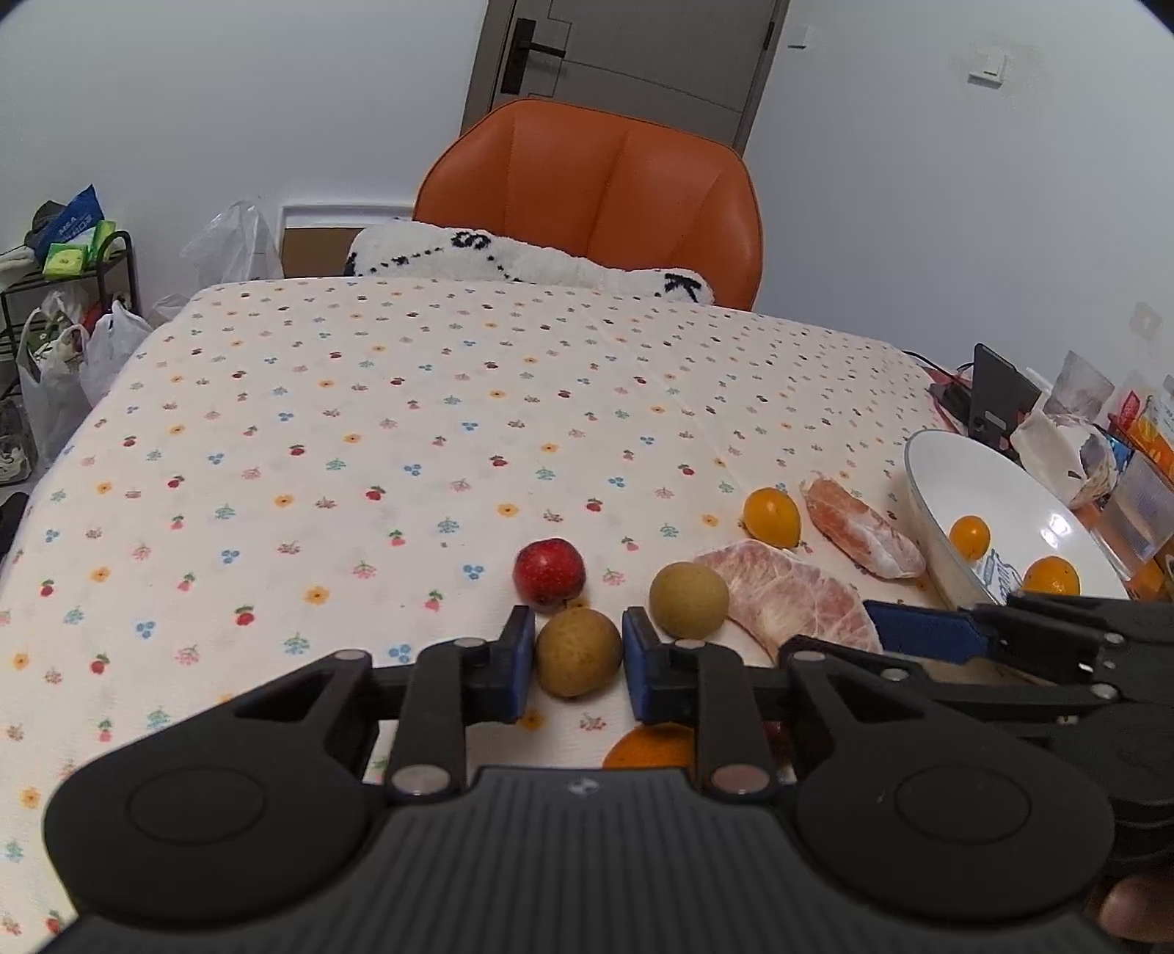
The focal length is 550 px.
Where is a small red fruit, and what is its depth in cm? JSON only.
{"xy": [548, 568], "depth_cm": 16.9}
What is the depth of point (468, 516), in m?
0.206
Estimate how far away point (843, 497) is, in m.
0.241
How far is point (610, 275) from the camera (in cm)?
66.2
